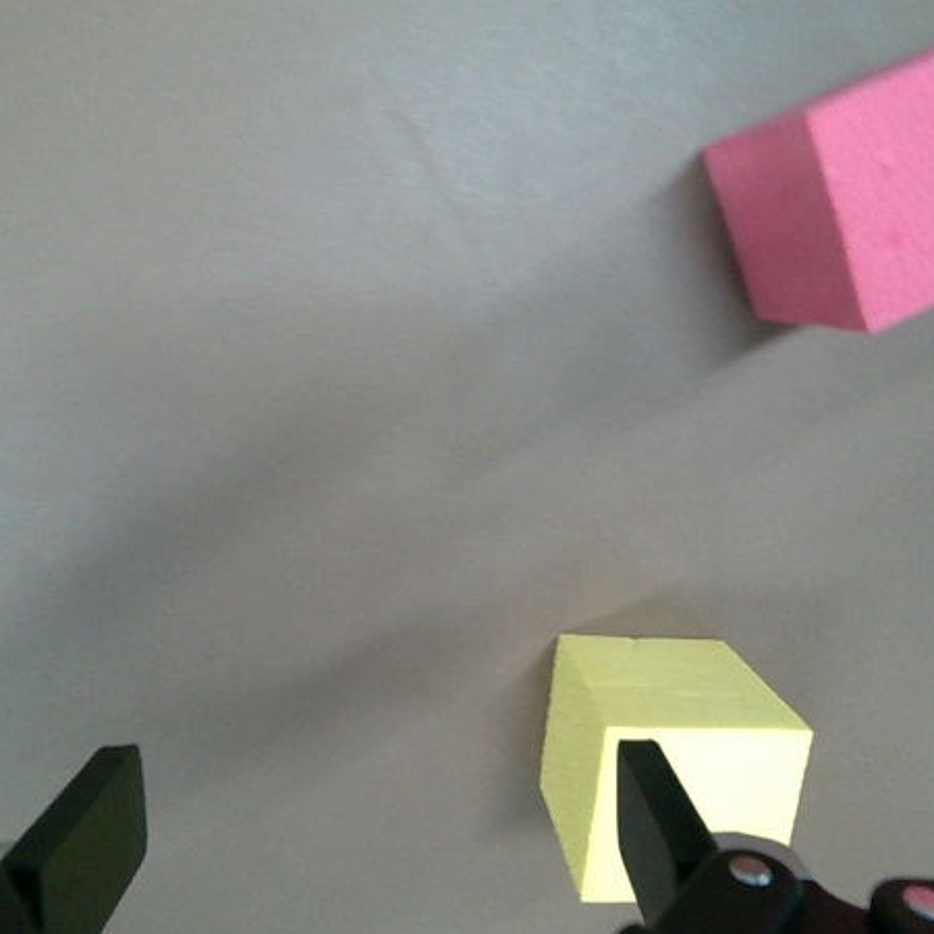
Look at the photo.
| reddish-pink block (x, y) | (x=897, y=173) |
